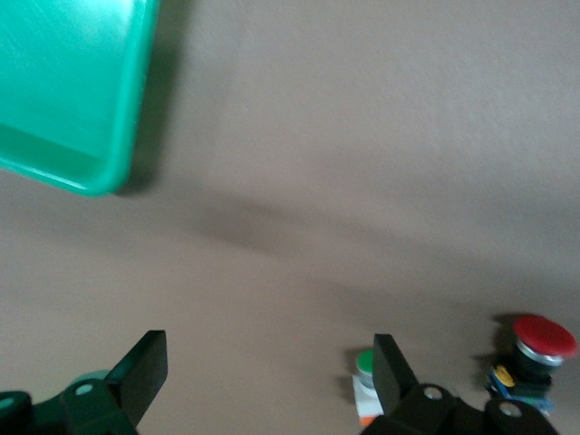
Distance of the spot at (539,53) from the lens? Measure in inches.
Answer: It's about 8.0 inches away.
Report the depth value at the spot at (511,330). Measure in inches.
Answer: Looks like 10.6 inches.
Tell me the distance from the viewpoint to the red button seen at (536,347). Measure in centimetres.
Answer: That's 24.7 centimetres.
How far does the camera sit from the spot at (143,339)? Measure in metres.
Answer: Depth: 0.139 metres.
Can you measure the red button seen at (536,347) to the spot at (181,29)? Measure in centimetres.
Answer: I get 31.8 centimetres.
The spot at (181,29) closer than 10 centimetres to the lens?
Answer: No.
